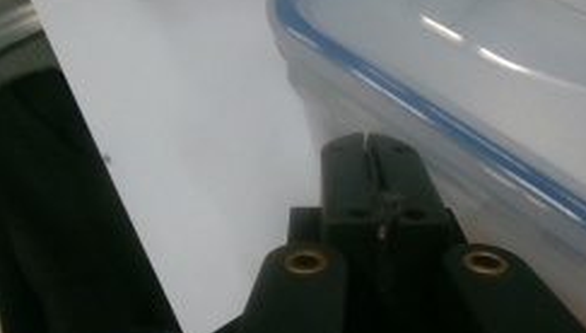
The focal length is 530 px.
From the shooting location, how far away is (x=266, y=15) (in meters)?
0.214

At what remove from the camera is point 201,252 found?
162 mm

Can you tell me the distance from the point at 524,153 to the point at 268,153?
0.273 ft

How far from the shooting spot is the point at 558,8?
7.75 inches

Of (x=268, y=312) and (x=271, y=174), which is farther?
(x=271, y=174)

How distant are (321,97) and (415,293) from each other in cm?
12.7

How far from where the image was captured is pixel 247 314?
0.063 meters

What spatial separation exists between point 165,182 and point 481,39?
12.6 cm

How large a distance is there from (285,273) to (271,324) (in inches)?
0.41

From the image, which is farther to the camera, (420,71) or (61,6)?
(61,6)

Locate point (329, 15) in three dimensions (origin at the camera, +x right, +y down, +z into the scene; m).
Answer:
(0.014, -0.059, 0.205)

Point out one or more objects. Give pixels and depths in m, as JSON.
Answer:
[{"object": "container", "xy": [572, 73], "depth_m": 0.180}]

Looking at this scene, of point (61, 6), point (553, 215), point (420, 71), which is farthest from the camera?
point (61, 6)

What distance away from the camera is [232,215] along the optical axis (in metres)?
0.167

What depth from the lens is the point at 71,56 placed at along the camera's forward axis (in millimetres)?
215

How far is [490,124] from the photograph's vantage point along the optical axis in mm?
172

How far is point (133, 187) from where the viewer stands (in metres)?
0.178

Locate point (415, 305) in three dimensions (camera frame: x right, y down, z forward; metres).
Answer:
(0.019, 0.021, 0.079)
